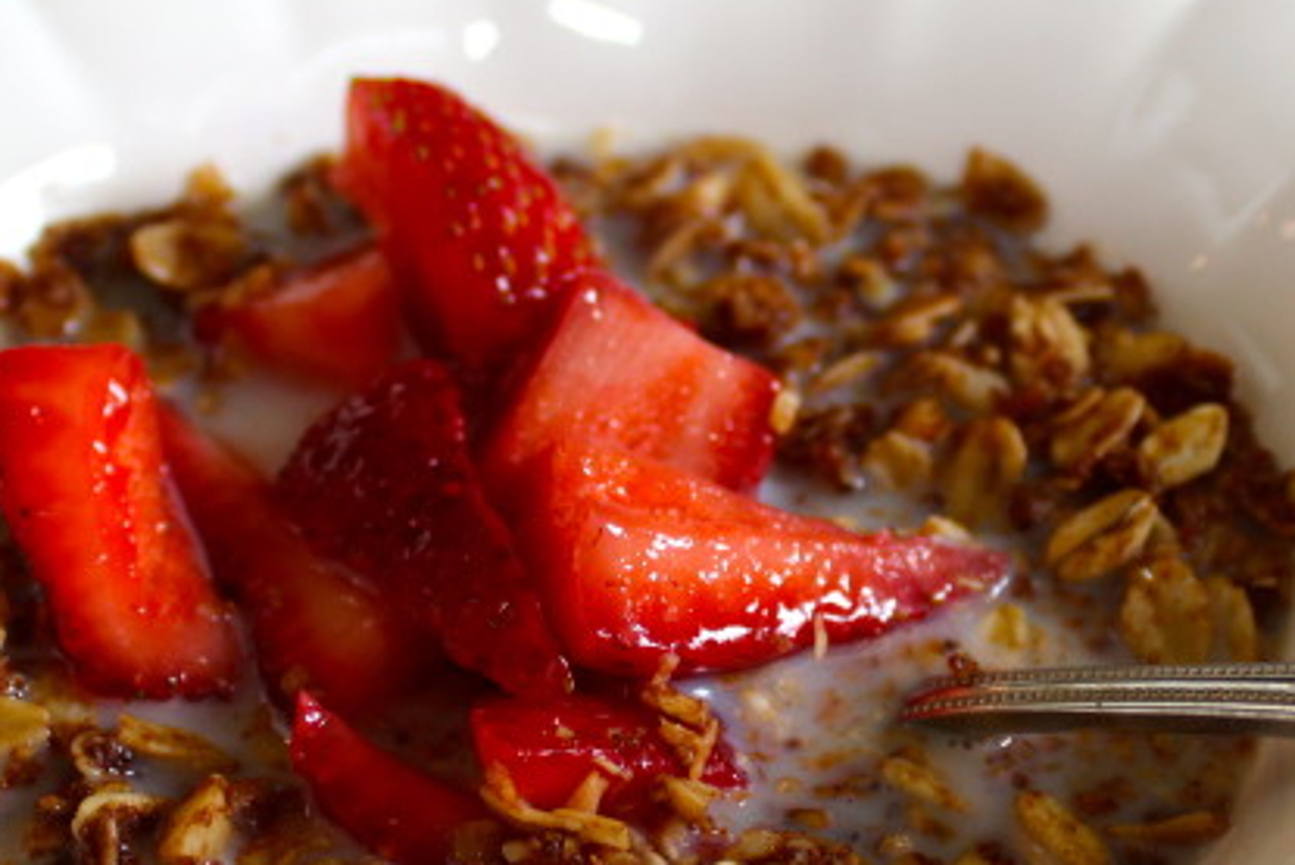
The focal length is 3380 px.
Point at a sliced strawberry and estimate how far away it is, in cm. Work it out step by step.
Location: (719, 569)
Opposite edges: (525, 551), (987, 588)
Size in the image = √((987 - 525)² + (588 - 551)²) = 463 px
Physical size ≈ 3.6 cm
Depth = focal length · physical size / size in the image = 3380 · 3.6 / 463 = 26.3 cm
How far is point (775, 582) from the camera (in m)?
0.266
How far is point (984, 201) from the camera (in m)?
0.303
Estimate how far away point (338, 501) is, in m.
0.270
